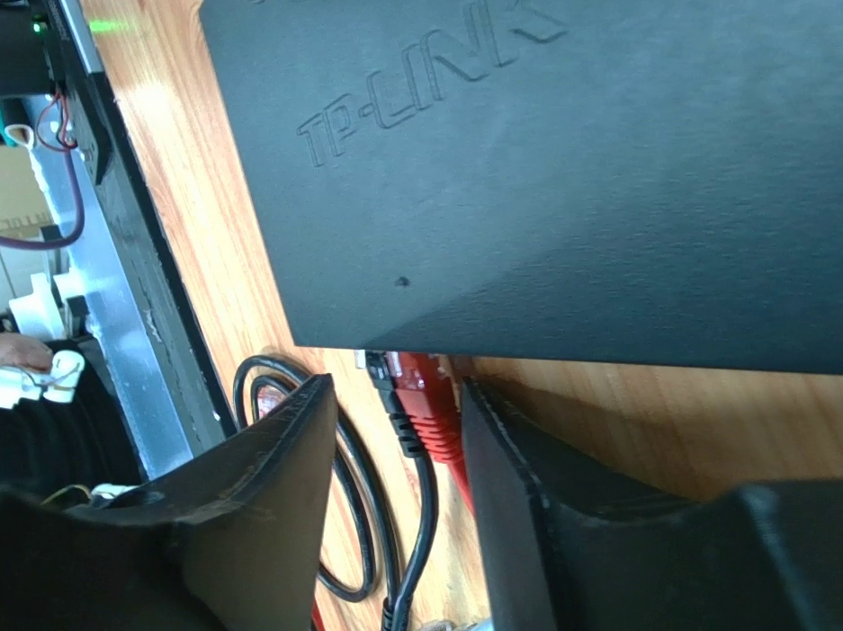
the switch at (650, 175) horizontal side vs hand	Right
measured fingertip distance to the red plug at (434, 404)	0.011 m
